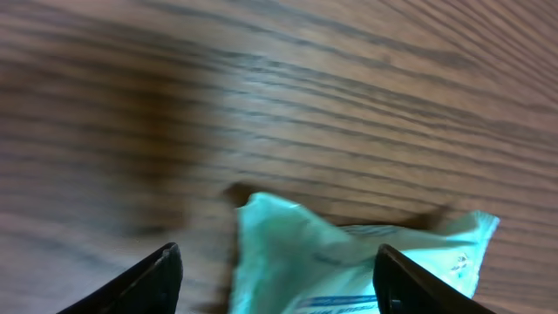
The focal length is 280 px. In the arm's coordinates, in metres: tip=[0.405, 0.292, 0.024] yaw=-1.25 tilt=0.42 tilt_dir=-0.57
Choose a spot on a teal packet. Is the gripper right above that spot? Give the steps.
Teal packet: pixel (305, 269)
Going straight down, the gripper lands at: (258, 232)
Offset right in the picture ≈ 0.017 m
Offset up in the picture ≈ -0.015 m
Picture right, in the arm's axes = (cos(yaw), sin(yaw)) = (cos(-1.25), sin(-1.25)) = (0.315, -0.949)
Picture up, in the arm's axes = (-sin(yaw), cos(yaw)) = (0.949, 0.315)
Move = offset right × picture right + offset up × picture up = 0.017 × (0.315, -0.949) + (-0.015) × (0.949, 0.315) = (-0.009, -0.021) m
Target = tip + move = (0.405, 0.292) + (-0.009, -0.021) = (0.396, 0.271) m
Distance to move = √((-0.009)² + (-0.021)²) = 0.023 m
Lined up (within 0.02 m)? 0.023 ≥ 0.02, so no
